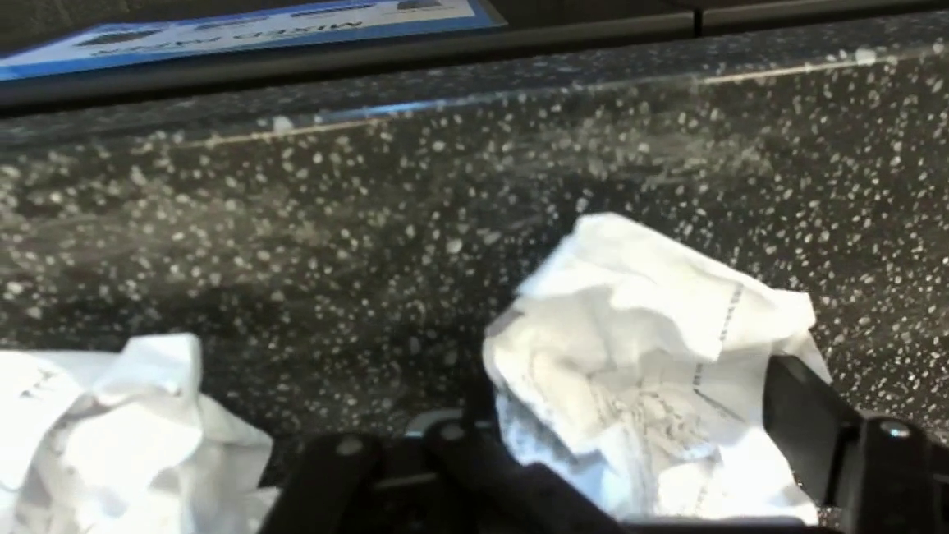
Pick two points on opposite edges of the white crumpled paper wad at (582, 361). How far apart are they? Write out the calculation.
Actual span ≈ 7.0 cm
Opposite edges: (483, 352), (762, 380)
Span in the image = sqrt((762 - 483)^2 + (380 - 352)^2) = 280 px
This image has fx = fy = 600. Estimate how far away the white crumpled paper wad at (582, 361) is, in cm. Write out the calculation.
Depth = focal length * actual span / span in the image = 600 * 7.0 / 280 = 15.0 cm
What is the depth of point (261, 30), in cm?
34.7
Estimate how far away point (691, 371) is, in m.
0.146
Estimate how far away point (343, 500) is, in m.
0.097
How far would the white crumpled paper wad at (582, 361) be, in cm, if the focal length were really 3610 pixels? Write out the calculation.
Depth = focal length * actual span / span in the image = 3610 * 7.0 / 280 = 90.2 cm
